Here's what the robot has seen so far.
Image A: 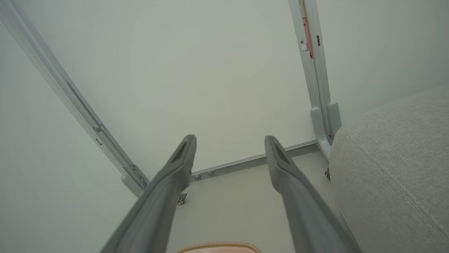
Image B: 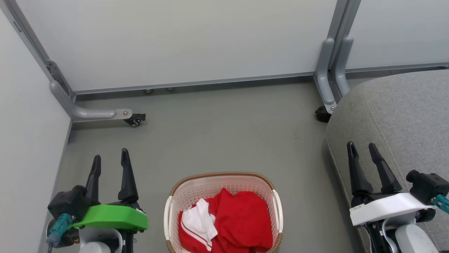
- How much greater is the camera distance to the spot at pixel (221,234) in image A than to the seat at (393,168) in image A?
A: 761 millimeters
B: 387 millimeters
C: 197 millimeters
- B
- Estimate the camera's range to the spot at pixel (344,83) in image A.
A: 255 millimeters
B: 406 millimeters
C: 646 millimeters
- C
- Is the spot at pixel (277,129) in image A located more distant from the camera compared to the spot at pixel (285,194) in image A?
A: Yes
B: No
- A
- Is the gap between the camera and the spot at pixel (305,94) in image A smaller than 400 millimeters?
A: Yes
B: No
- B
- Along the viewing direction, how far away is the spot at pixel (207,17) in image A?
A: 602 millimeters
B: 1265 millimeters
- A
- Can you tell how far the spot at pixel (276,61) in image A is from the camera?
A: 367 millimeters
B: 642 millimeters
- B
